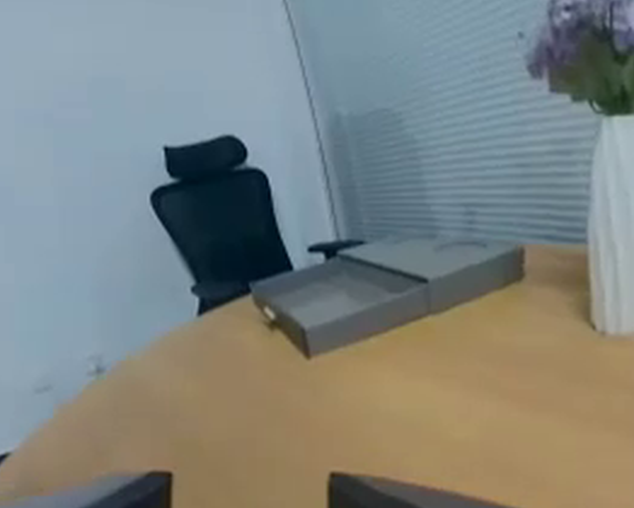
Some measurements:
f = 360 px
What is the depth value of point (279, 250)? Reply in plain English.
The range from the camera to point (279, 250) is 58.2 inches.

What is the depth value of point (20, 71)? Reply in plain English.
The range from the camera to point (20, 71) is 39.7 inches.

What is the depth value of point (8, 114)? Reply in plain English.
The range from the camera to point (8, 114) is 39.7 inches.

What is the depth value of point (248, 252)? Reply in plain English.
The range from the camera to point (248, 252) is 54.5 inches.

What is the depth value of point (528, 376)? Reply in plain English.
The range from the camera to point (528, 376) is 11.4 inches.

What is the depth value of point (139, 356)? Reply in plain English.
The range from the camera to point (139, 356) is 18.2 inches.

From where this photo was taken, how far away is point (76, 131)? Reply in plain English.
From the look of it, point (76, 131) is 44.6 inches from the camera.

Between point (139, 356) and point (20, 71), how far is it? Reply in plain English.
The straight-line distance between point (20, 71) and point (139, 356) is 50.1 inches.

